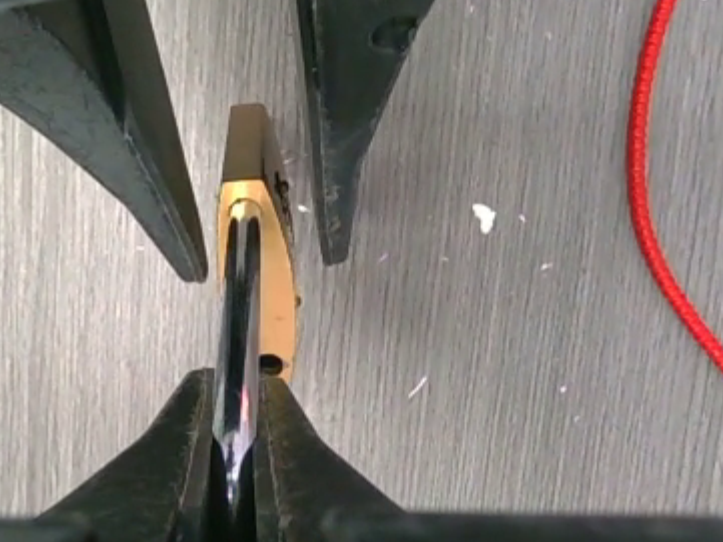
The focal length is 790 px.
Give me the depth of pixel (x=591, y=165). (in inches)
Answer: 11.1in
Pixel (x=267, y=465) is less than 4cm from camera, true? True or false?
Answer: false
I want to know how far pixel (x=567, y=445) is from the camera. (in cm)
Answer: 29.4cm
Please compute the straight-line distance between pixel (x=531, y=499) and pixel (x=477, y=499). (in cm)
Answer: 1.9cm
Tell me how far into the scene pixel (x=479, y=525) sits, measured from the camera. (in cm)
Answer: 3.5cm
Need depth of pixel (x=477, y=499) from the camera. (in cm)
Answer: 29.7cm
